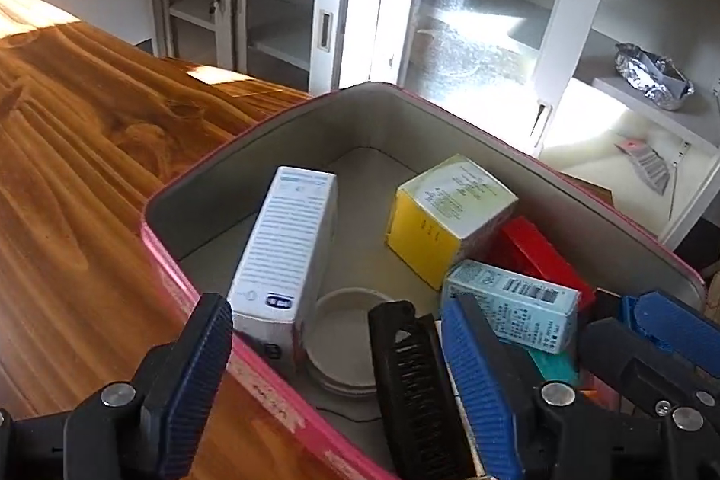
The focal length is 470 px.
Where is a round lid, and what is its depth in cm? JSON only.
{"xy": [340, 344], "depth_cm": 19.9}
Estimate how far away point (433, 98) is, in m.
1.06
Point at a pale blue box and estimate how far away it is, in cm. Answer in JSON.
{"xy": [514, 302], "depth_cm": 20.0}
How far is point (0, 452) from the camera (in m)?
0.05
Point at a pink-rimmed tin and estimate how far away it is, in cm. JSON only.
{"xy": [280, 401], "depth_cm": 15.7}
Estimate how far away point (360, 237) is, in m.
0.27
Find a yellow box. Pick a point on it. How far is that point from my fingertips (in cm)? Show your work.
Where the fingertips would meet: at (331, 304), depth ≈ 13.1 cm
Yellow box: at (439, 216), depth ≈ 22.5 cm
Forward = object depth − fingertip depth = 22.5 − 13.1 = 9.4 cm
Right of the fingertips ≈ 5.2 cm
Down from the fingertips ≈ -1.9 cm
Distance = √(forward² + right² + down²) = √(9.4² + 5.2² + (-1.9)²) = 10.9 cm
